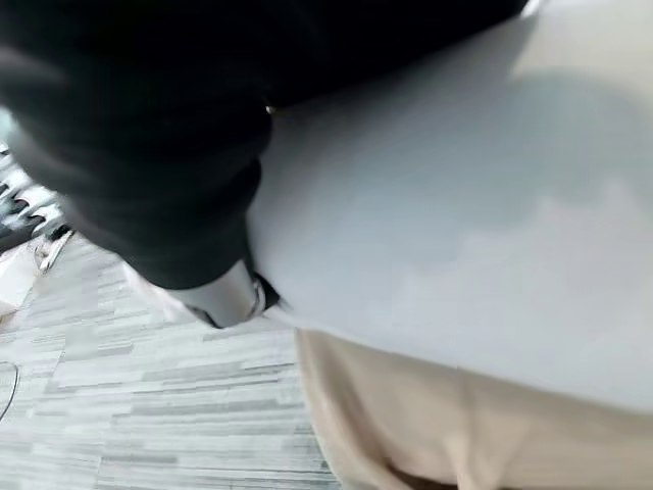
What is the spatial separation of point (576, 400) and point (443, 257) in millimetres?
143

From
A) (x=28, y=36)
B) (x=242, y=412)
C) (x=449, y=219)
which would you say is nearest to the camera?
(x=28, y=36)

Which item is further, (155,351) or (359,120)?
(155,351)

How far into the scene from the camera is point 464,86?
0.226 feet

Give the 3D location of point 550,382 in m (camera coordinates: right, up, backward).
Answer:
(0.071, -0.036, -0.095)

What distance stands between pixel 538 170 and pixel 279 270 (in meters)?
0.073

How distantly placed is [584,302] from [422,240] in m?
0.042

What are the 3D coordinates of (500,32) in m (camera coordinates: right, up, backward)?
(0.039, 0.047, -0.065)

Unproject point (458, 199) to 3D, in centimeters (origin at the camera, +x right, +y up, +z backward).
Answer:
(3.9, 1.6, -8.5)

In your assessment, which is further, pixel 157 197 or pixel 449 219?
pixel 449 219

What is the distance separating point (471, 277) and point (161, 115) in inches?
3.24

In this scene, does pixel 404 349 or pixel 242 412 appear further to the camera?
pixel 242 412

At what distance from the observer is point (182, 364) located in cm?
95.8

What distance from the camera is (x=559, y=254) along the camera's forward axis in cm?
8.0

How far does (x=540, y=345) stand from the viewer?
9.1 cm

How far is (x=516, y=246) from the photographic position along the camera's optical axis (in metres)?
0.083

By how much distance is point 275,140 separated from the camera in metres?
0.088

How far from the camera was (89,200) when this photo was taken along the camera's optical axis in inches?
2.58

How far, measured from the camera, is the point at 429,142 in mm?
85

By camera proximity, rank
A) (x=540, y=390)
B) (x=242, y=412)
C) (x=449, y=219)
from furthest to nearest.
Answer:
(x=242, y=412) > (x=540, y=390) > (x=449, y=219)

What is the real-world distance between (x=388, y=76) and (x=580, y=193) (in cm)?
5.2

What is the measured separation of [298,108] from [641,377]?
0.115 metres

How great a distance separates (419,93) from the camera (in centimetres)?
7.2
